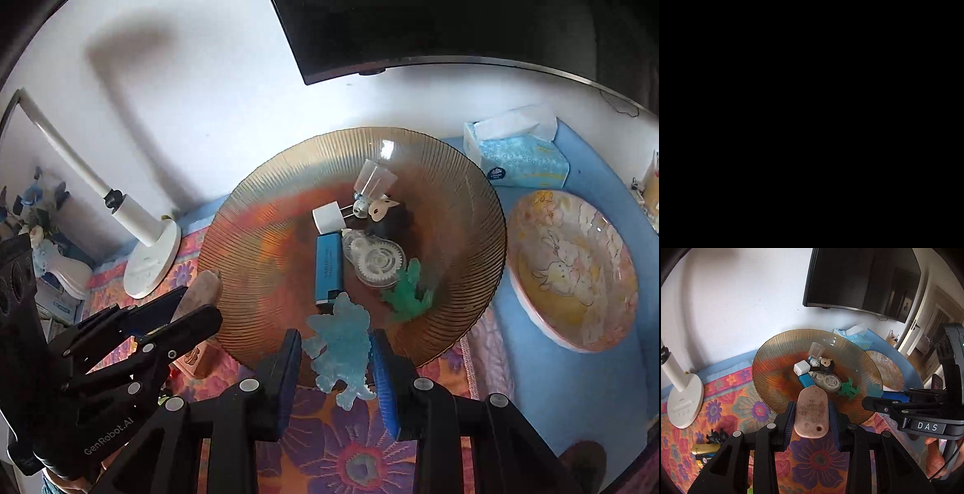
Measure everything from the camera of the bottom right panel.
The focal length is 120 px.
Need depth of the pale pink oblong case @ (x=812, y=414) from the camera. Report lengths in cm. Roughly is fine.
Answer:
About 11 cm.
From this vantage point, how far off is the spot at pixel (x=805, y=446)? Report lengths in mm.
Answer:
About 176 mm.
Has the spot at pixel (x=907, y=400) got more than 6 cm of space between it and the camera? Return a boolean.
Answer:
True
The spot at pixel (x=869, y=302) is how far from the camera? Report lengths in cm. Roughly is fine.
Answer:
About 31 cm.
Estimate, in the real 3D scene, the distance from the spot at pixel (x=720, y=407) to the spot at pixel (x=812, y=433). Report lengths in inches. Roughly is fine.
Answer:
About 8 in.
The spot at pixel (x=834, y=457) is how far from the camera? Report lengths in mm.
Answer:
About 167 mm.
